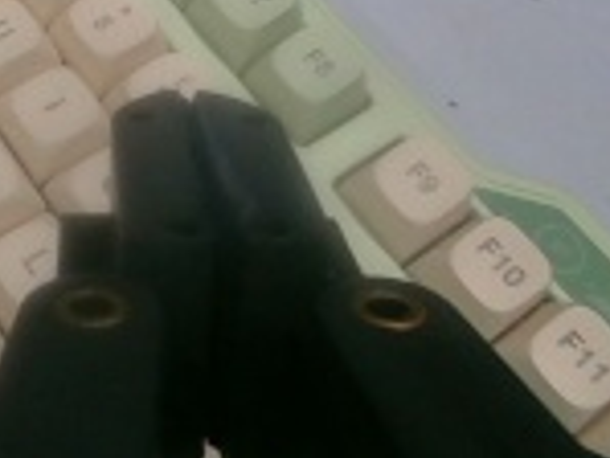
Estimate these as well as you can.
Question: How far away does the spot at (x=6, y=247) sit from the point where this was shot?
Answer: 0.138 m

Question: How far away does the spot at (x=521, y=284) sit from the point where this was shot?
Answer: 0.160 m

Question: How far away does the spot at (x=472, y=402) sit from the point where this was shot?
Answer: 0.068 m

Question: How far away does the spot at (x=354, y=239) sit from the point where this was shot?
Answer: 0.164 m

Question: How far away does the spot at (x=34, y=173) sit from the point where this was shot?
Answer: 0.150 m

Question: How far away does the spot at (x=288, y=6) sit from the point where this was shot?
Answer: 0.170 m

